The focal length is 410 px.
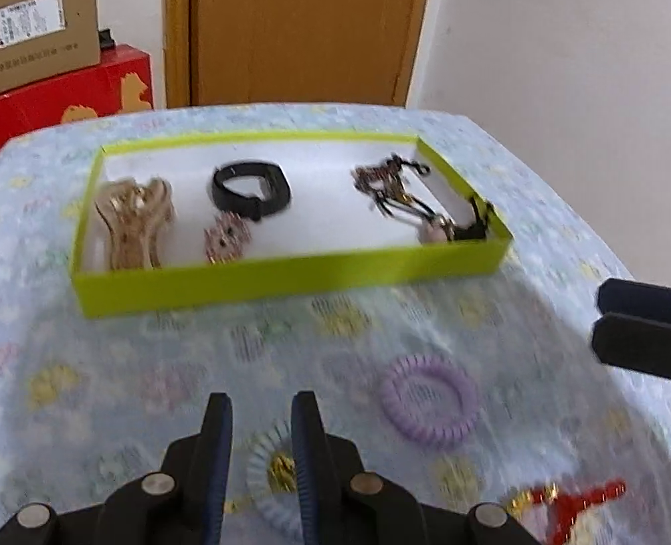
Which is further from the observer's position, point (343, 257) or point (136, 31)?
point (136, 31)

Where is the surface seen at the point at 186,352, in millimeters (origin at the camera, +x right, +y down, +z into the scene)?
(-74, 40, 194)

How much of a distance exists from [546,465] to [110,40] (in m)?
1.006

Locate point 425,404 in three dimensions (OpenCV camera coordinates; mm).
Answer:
(47, 66, 200)

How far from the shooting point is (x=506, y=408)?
206 mm

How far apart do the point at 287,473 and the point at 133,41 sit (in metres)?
0.967

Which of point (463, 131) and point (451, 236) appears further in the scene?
point (463, 131)

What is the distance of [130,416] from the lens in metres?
0.162

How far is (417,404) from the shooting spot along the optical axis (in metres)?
0.199

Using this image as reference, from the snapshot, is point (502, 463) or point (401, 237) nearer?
point (502, 463)

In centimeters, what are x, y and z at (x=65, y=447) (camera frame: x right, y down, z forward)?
(-11.7, 7.8, 14.1)

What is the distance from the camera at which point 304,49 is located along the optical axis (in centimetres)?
105.2

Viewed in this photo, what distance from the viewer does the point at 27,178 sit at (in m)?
0.284

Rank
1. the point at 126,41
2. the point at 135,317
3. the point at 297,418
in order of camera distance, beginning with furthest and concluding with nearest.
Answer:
the point at 126,41 > the point at 135,317 > the point at 297,418

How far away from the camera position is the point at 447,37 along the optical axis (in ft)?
4.283

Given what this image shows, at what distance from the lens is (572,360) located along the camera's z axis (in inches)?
9.57

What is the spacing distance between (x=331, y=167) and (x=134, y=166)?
166 mm

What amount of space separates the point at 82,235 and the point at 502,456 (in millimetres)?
261

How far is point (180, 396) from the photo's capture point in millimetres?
175

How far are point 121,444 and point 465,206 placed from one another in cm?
28.9

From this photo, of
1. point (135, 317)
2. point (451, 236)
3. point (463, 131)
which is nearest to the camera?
point (135, 317)

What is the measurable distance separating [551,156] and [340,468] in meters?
1.385

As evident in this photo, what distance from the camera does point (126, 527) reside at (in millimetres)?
56
